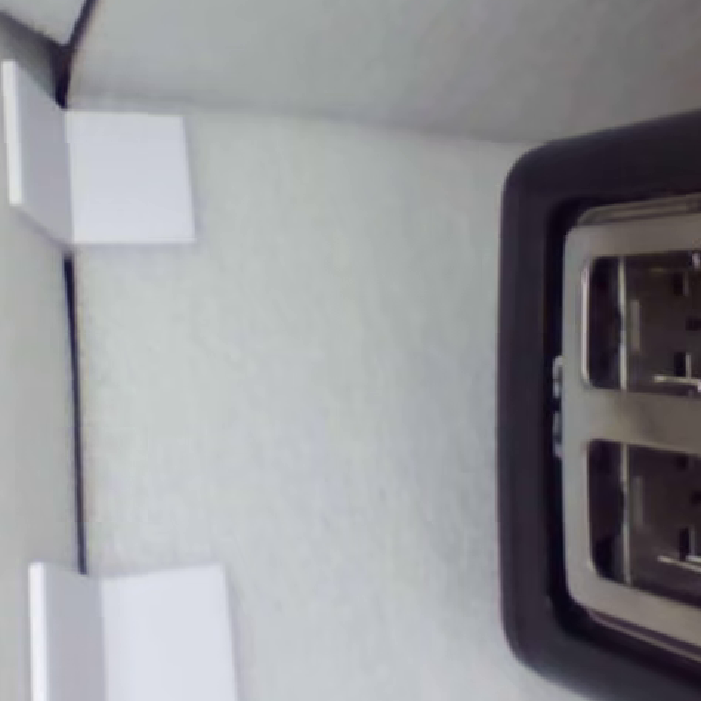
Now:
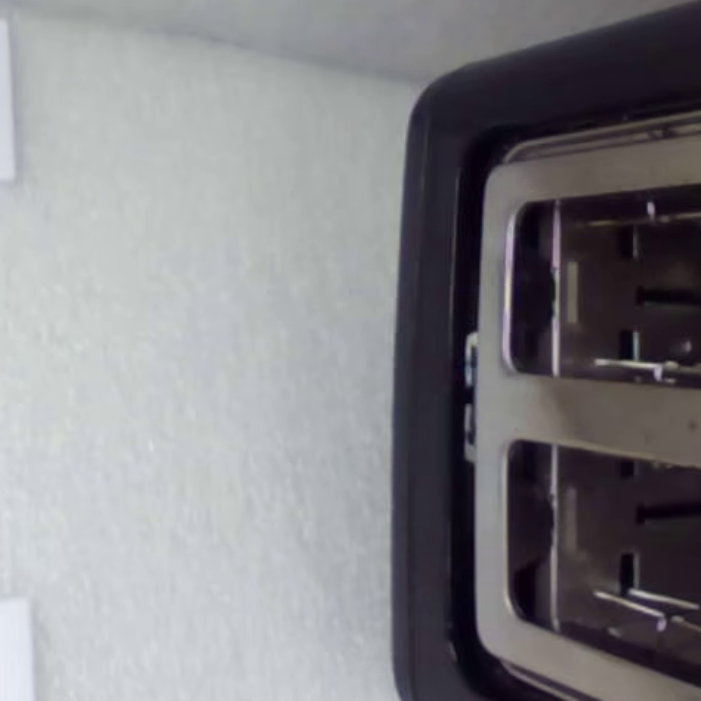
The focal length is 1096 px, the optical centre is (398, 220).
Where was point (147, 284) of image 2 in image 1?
[295, 321]
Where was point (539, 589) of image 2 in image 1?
[614, 555]
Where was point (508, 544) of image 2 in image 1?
[589, 521]
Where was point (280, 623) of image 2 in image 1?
[411, 588]
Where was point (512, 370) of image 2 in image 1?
[589, 385]
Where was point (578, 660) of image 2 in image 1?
[647, 605]
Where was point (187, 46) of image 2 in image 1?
[316, 125]
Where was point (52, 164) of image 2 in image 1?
[219, 229]
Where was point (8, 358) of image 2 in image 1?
[197, 382]
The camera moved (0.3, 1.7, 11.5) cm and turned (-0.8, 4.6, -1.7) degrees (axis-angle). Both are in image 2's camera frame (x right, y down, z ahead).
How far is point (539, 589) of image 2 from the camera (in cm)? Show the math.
In image 1: (614, 555)
Lens distortion: small
With the camera's turn undone = (614, 555) rotated by (0.8, -4.6, 1.7) degrees = (514, 539)
Shift in y = 539 - 589 = -50 px
Pixels from centre = 539 - 220 = 319 px
Depth = (focal length * move down - pixels from centre * move ahead) / shift = (1096 * 1.7 - 319 * 11.5) / (-50) = (1863.2 - 3668.5) / (-50) = -1805.3 / (-50) = 36.1 cm
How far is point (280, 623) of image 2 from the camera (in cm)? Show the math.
In image 1: (411, 588)
Lens distortion: small
With the camera's turn undone = (411, 588) rotated by (0.8, -4.6, 1.7) degrees = (312, 571)
Shift in y = 571 - 623 = -52 px
Pixels from centre = 571 - 220 = 351 px
Depth = (focal length * move down - pixels from centre * move ahead) / shift = (1096 * 1.7 - 351 * 11.5) / (-52) = (1863.2 - 4036.5) / (-52) = -2173.3 / (-52) = 41.8 cm
